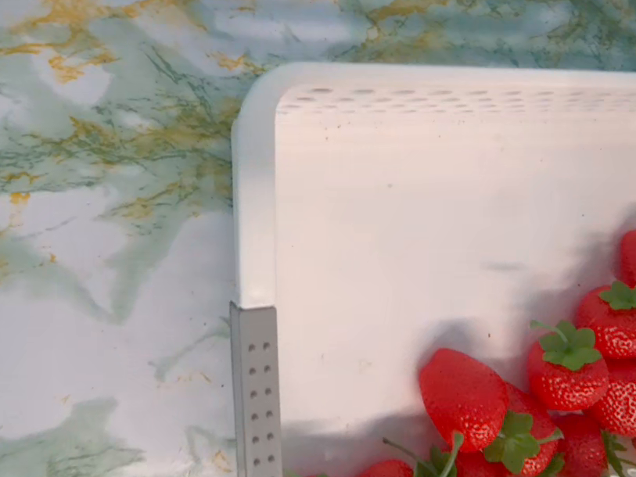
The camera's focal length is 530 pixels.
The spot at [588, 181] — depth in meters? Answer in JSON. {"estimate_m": 0.306}
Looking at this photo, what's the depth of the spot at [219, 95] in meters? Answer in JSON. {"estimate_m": 0.221}
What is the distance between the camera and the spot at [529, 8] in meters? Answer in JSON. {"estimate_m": 0.280}
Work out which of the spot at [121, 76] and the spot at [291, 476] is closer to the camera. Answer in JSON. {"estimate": "spot at [121, 76]"}
